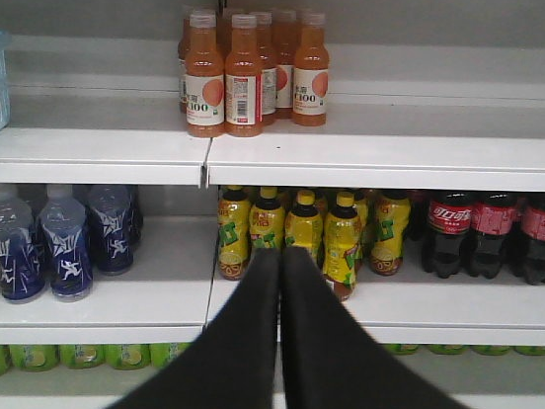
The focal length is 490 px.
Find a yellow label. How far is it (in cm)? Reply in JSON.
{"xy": [303, 230], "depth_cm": 85.2}
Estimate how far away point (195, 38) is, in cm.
77.4
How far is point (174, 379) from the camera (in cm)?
6.5
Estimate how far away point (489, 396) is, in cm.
102.9
